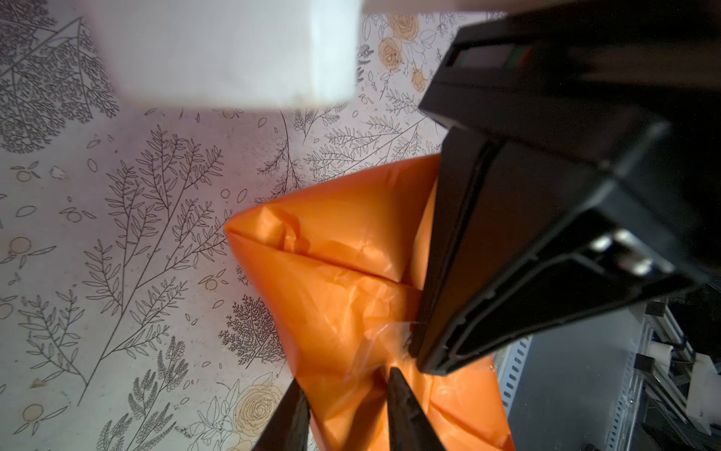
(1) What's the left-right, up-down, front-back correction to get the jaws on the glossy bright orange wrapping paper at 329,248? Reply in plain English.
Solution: Head 0.7 centimetres left, 4.9 centimetres up and 0.6 centimetres forward.
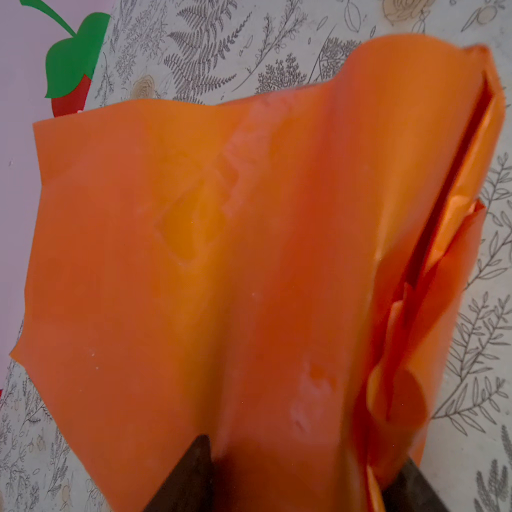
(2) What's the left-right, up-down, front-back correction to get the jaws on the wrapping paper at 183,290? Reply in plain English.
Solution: Head 3.9 centimetres left, 2.8 centimetres up and 3.3 centimetres forward.
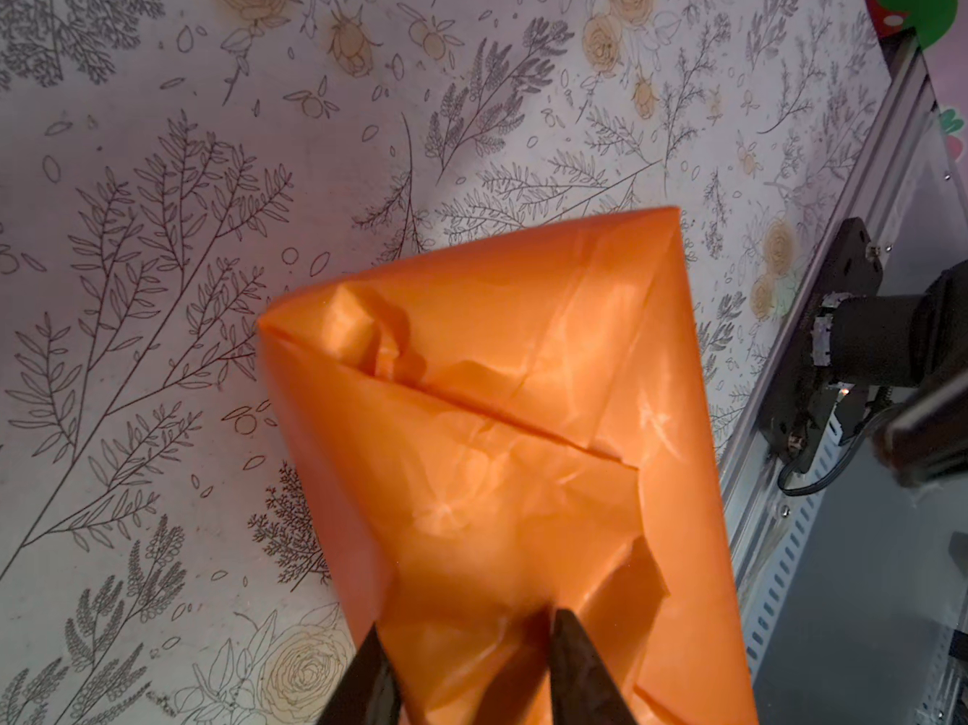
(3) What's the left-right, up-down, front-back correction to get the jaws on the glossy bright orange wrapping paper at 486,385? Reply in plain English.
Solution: Head 0.1 centimetres right, 4.9 centimetres up and 0.5 centimetres forward.
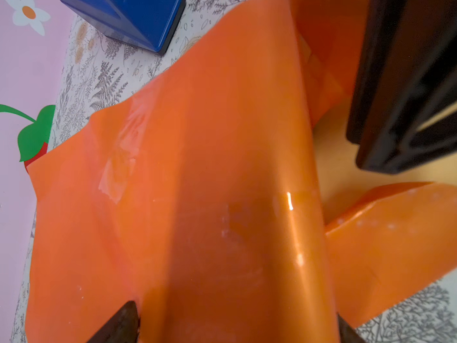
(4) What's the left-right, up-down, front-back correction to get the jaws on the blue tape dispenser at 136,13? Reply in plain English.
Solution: Head 8.7 centimetres left, 13.1 centimetres up and 18.9 centimetres forward.
